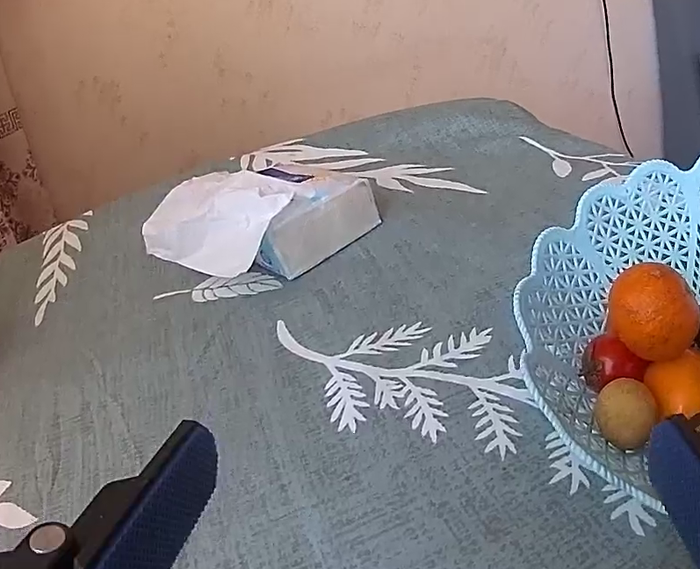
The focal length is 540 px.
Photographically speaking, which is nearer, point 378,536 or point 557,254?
point 378,536

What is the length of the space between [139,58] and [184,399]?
1.016 meters

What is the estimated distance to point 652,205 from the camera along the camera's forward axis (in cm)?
25.9

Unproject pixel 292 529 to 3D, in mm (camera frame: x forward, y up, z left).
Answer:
(212, -103, 27)

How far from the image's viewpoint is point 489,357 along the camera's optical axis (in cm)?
26.9

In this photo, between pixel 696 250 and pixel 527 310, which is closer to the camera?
pixel 527 310

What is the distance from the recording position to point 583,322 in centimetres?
23.7

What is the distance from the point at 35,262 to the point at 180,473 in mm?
511

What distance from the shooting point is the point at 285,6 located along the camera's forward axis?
109.1 cm

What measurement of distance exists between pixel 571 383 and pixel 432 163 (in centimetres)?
32.9

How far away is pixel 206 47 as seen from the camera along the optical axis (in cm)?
109.0

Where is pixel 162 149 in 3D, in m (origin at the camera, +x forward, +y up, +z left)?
(1.163, 0.300, 0.434)

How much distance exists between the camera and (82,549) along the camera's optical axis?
70mm

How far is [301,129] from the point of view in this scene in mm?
1224

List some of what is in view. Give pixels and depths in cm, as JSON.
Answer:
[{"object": "tissue box", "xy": [315, 224], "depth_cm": 37.8}]

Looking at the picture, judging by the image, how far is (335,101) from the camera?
1.213m

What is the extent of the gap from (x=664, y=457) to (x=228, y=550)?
0.599 ft

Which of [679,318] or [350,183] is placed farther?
[350,183]
